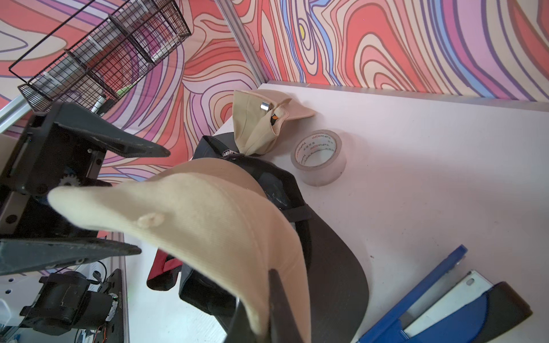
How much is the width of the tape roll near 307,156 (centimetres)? around 8.9cm
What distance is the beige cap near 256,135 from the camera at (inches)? around 16.7in
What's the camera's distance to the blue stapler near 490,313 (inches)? around 6.9in
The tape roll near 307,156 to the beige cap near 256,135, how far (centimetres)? around 12.2cm
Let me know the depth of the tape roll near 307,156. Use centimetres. around 42.5cm
